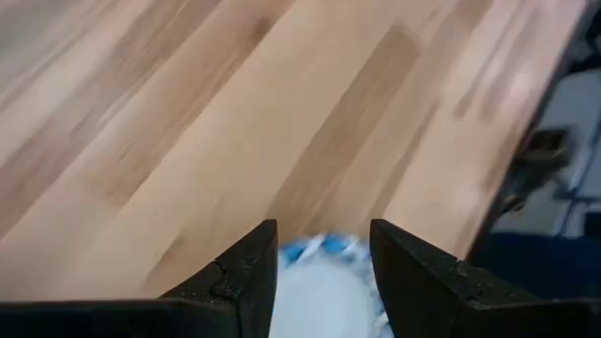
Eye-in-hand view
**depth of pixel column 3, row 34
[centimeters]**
20.2 cm

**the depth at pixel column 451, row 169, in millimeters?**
379 mm

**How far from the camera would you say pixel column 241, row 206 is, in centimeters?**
26.6 cm

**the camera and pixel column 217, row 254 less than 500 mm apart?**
Yes

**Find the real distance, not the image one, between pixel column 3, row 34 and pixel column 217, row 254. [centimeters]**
20.0 cm

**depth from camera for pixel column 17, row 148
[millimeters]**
202 mm

